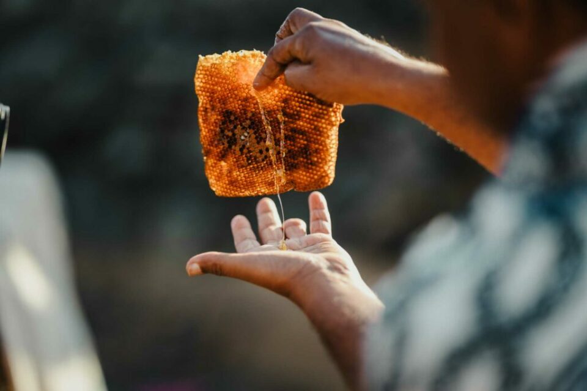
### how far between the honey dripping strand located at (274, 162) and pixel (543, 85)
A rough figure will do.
I get 329 mm.

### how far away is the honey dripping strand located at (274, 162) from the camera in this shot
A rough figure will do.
That's 864 mm.

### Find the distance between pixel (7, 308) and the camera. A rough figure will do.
676 mm, roughly.

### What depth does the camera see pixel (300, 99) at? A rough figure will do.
Looks like 842 mm.

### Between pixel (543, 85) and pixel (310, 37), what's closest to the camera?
It looks like pixel (543, 85) is nearer.

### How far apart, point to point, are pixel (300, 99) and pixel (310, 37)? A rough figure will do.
Around 77 mm.

